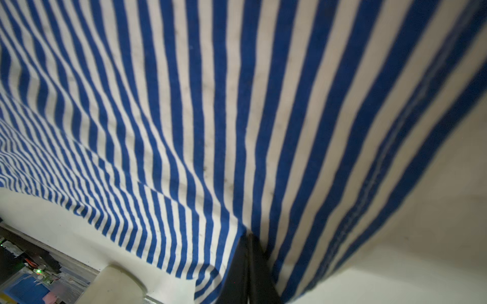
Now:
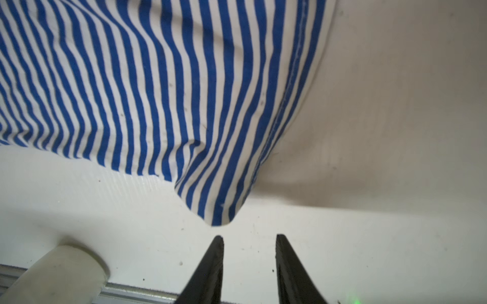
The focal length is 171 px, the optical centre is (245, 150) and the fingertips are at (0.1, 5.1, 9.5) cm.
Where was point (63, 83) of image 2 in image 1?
[113, 198]
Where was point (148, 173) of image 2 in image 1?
[175, 275]
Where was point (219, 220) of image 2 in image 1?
out of view
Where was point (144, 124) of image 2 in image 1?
[175, 243]
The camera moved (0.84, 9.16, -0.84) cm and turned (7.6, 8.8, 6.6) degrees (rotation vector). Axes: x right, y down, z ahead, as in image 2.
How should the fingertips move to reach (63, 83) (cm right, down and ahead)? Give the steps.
Same point in image 1: (113, 198)
Lens distortion: small
With the camera's turn undone = (113, 198) rotated by (-7.6, -8.8, -6.6) degrees = (64, 253)
Disparity in y = 253 − 83 = 170 px
Pixels from centre = 253 − 150 = 103 px
Depth = (focal length × move down − pixels from centre × move ahead) ÷ disparity = (171 × 9.16 − 103 × (-0.84)) ÷ 170 = (1566.36 − (-86.52)) ÷ 170 = 1652.88 ÷ 170 = 9.7 cm
Right of the camera ≈ -10.3 cm
Down from the camera ≈ -3.6 cm
Offset = (right, down, depth) − fingertips = (-10.3, -3.6, 9.7) − (0.1, 5.1, 9.5) = (-10.4, -8.7, 0.2) cm
Between the fingers? no
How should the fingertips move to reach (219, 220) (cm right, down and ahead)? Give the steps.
Same point in image 1: out of view, so can't triangulate
Depth by eye ≈ 8.8 cm
Right of the camera ≈ -1.3 cm
Down from the camera ≈ 3.4 cm
Offset = (right, down, depth) − fingertips = (-1.3, 3.4, 8.8) − (0.1, 5.1, 9.5) = (-1.4, -1.7, -0.7) cm
Between the fingers? maybe
